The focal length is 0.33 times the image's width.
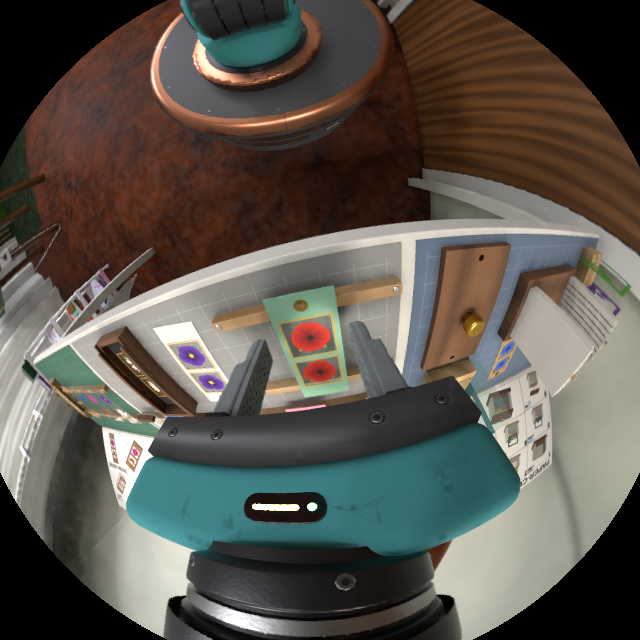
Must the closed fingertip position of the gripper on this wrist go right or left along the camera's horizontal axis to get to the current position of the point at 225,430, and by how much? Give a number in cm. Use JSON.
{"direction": "left", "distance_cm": 2.3}

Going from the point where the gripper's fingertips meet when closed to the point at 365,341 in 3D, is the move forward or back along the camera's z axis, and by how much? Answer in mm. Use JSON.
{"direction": "back", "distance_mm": 34}

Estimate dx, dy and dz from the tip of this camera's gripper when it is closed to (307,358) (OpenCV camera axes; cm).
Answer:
(-0.3, 1.8, 3.5)

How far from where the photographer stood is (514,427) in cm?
28.8

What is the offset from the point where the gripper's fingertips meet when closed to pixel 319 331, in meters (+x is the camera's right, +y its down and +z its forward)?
(0.007, -0.007, 0.016)

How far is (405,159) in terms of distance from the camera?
68.9 cm

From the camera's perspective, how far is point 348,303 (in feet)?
0.503

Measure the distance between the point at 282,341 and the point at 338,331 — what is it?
0.046 metres

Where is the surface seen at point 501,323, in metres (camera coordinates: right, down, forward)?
(0.236, 0.005, 0.208)

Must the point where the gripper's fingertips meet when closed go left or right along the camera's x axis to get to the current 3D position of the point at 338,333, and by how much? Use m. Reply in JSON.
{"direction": "right", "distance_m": 0.023}

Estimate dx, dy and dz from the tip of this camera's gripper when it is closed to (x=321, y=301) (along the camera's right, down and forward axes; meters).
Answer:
(0.009, -0.029, -0.003)

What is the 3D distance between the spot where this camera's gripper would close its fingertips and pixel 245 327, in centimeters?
6.1

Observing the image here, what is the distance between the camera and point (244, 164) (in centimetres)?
66.4

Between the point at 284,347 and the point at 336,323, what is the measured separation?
0.048m

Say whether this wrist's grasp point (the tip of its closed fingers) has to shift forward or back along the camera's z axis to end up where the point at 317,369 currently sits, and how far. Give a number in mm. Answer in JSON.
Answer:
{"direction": "forward", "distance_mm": 47}

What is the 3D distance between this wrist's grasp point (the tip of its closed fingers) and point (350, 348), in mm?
64

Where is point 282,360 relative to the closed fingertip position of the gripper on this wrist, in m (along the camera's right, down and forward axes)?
(-0.029, 0.023, 0.053)

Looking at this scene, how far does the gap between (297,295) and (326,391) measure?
0.418ft

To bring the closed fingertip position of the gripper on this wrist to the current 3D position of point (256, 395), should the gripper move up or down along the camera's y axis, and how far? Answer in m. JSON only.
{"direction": "down", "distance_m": 0.025}

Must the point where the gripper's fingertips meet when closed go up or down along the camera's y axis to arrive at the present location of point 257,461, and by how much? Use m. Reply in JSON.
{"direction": "down", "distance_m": 0.022}
